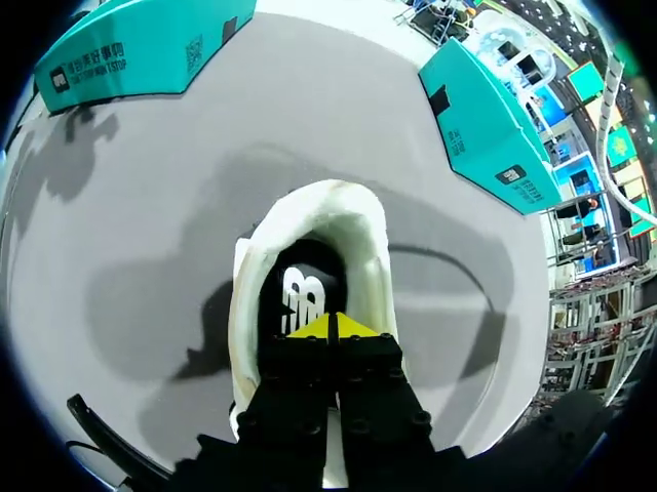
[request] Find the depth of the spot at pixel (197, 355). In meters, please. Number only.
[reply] 0.132
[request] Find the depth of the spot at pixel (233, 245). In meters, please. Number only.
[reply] 0.166
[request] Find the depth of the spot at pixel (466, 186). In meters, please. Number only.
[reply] 0.314
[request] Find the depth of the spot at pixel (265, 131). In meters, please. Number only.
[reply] 0.201
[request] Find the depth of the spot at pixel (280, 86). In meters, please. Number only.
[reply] 0.223
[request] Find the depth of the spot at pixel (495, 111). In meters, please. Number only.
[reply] 0.211
